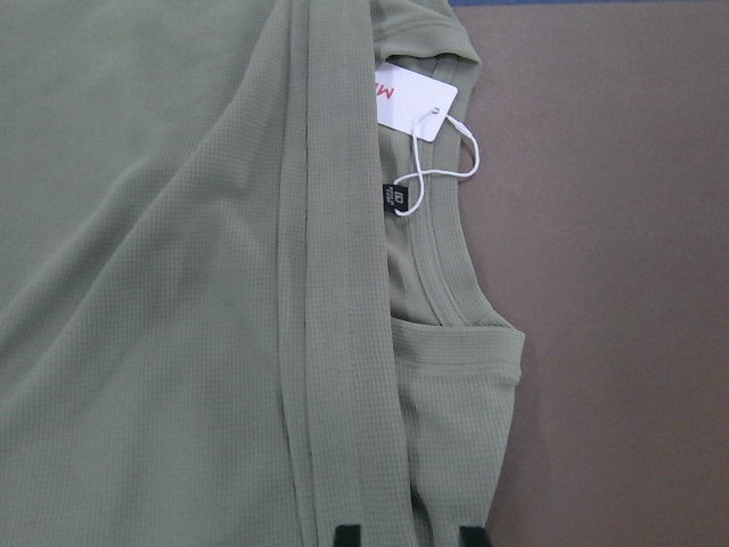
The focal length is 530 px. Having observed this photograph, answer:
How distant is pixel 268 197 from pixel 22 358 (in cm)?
13.5

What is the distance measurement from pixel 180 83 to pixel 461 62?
16.1 centimetres

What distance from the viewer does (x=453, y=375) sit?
23.5cm

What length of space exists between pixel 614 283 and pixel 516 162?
81mm

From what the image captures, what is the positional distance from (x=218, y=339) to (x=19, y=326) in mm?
90

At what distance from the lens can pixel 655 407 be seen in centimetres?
24.1

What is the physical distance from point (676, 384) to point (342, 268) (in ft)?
0.541

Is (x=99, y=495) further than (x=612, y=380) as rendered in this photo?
No

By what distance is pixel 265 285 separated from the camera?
25.3 cm

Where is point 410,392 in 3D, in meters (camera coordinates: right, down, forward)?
(0.020, 0.054, 0.235)

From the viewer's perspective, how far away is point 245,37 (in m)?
0.310

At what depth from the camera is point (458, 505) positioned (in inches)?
8.43

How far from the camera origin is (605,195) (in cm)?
27.8

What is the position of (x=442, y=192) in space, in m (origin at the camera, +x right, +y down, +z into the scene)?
(0.040, -0.042, 0.275)

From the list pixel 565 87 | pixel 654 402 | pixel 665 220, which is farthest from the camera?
pixel 565 87

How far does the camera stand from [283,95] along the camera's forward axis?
11.40 inches

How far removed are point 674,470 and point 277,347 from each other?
0.185 metres

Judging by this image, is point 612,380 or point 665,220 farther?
point 665,220

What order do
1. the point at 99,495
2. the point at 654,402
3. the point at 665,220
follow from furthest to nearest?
the point at 665,220 > the point at 654,402 > the point at 99,495

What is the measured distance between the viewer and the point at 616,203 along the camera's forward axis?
277 millimetres

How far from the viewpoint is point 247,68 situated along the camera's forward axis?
0.288 metres

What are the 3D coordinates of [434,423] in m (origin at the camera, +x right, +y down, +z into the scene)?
(0.030, 0.065, 0.227)

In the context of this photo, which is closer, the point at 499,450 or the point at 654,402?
the point at 499,450
